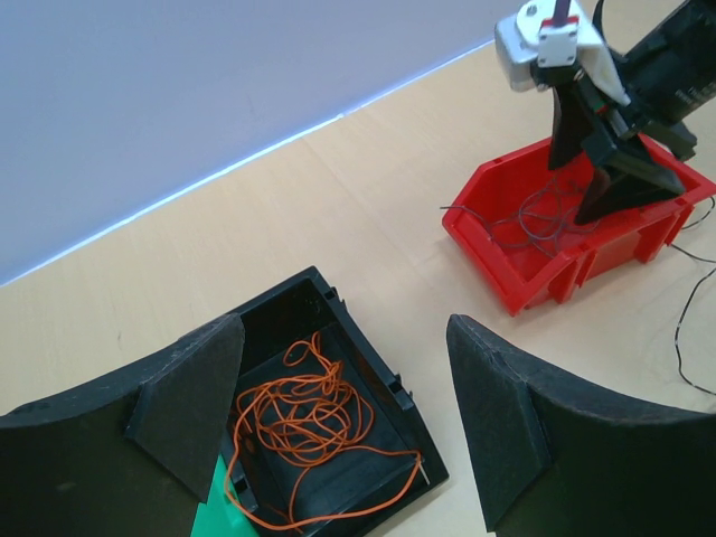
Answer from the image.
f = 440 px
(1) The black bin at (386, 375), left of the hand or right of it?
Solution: Right.
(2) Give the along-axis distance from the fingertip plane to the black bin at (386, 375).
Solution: About 48 millimeters.
